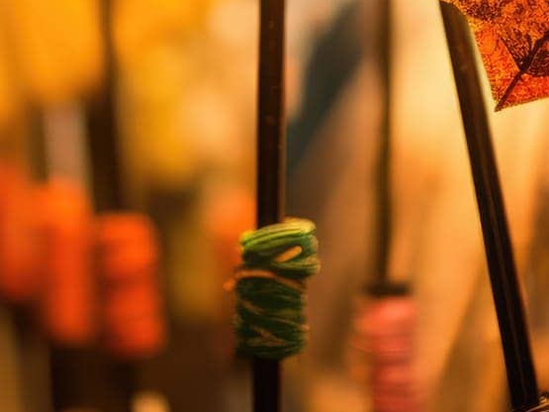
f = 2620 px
farther target (pixel (x=545, y=55), pixel (x=69, y=305)) - pixel (x=69, y=305)
the green thread wrapping seen at (x=274, y=289)-pixel (x=43, y=124) closer to camera - the green thread wrapping seen at (x=274, y=289)
measured depth of the black umbrella pole seen at (x=269, y=162) - 152 centimetres
pixel (x=487, y=73) depth - 147 centimetres
3D distance between the black umbrella pole seen at (x=269, y=162) and the green thread wrapping seen at (x=274, y=289) - 7 centimetres
3D distance between pixel (x=69, y=305) and pixel (x=487, y=73) - 94 centimetres
